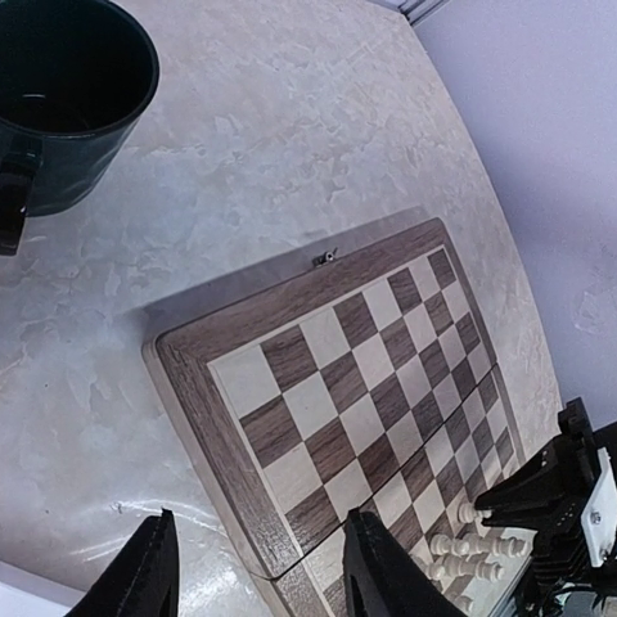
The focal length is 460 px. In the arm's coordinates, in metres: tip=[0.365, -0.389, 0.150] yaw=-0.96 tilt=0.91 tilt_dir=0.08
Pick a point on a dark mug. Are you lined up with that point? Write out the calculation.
Dark mug: at (53, 103)
Spot straight below the gripper: (107, 483)
Offset right in the picture ≈ -0.055 m
Offset up in the picture ≈ 0.197 m
Picture right, in the arm's axes = (cos(yaw), sin(yaw)) = (cos(-0.96), sin(-0.96)) = (0.574, -0.819)
Picture up, in the arm's axes = (-sin(yaw), cos(yaw)) = (0.819, 0.574)
Move = offset right × picture right + offset up × picture up = -0.055 × (0.574, -0.819) + 0.197 × (0.819, 0.574) = (0.130, 0.158) m
Target = tip + move = (0.365, -0.389) + (0.130, 0.158) = (0.495, -0.231) m
Length of the move = √(0.130² + 0.158²) = 0.205 m
Lined up (within 0.02 m)? 0.205 ≥ 0.02, so no
